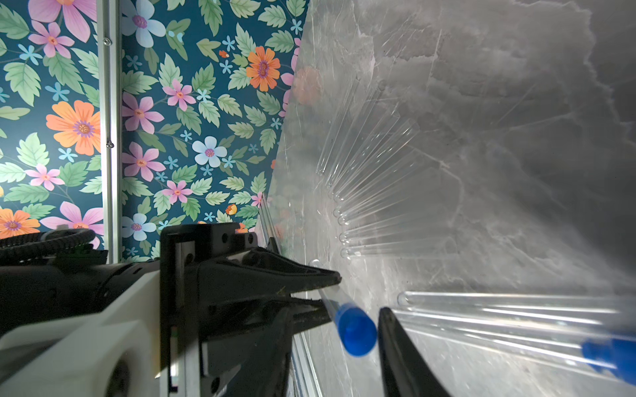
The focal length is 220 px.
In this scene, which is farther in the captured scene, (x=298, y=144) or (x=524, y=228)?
(x=298, y=144)

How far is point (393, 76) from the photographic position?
0.810 feet

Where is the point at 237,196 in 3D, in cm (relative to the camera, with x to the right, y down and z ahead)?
(-29.9, 0.8, 73.6)

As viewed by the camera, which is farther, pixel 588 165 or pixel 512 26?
pixel 512 26

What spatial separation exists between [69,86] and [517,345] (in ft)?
2.741

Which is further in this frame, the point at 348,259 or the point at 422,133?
the point at 348,259

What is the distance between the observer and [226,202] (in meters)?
0.736

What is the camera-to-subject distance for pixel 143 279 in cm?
12.2

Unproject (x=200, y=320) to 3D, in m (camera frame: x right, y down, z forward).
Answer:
(-0.074, 0.068, 0.128)

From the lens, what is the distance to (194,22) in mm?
525

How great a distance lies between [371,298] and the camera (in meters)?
0.239

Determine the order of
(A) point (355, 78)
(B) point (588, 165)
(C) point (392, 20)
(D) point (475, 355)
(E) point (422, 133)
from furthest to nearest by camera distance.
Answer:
1. (A) point (355, 78)
2. (C) point (392, 20)
3. (E) point (422, 133)
4. (D) point (475, 355)
5. (B) point (588, 165)

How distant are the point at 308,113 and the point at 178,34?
378mm

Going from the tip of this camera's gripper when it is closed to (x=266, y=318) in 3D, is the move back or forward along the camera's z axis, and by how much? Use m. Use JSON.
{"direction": "forward", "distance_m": 0.047}

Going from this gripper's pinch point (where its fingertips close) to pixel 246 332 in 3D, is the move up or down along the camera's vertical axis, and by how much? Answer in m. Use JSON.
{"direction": "down", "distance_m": 0.026}

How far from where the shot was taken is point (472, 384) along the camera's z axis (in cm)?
14.7

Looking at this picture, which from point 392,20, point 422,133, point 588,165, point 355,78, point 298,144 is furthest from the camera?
point 298,144

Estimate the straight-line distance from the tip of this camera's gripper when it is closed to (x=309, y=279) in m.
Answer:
0.053

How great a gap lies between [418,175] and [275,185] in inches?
18.68

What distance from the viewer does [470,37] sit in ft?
0.572

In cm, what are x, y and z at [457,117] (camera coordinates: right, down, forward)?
(10.2, -5.6, 17.7)

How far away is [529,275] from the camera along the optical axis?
0.128 metres

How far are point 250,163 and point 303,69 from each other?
320 millimetres

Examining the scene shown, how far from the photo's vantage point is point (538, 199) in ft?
0.420

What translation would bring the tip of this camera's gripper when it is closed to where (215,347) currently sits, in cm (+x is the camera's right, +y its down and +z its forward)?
(-6.5, 3.2, 3.2)

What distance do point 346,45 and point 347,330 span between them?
0.375 metres

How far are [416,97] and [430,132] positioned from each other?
4.0cm
